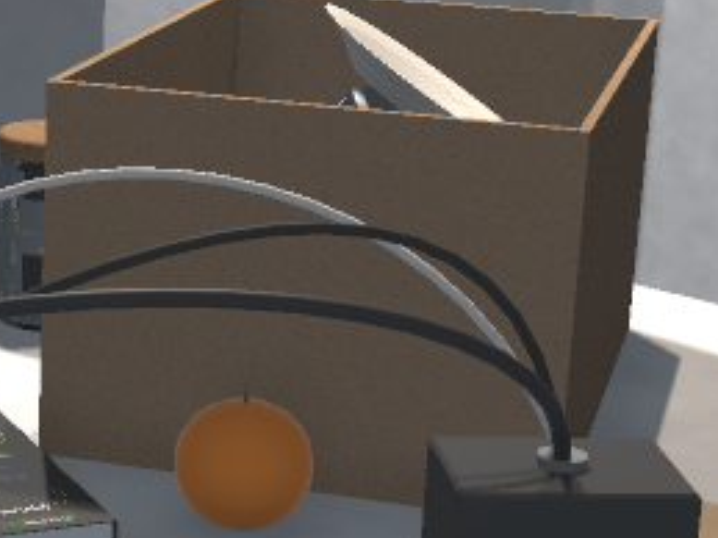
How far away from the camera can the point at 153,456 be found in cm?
130.5

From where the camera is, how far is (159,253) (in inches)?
37.89

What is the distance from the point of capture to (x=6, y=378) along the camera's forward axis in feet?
4.752

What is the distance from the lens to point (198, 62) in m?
1.546

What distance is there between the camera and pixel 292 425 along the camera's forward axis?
47.82 inches

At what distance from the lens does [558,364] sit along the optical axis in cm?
124.1

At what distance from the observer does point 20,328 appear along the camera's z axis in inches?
61.12
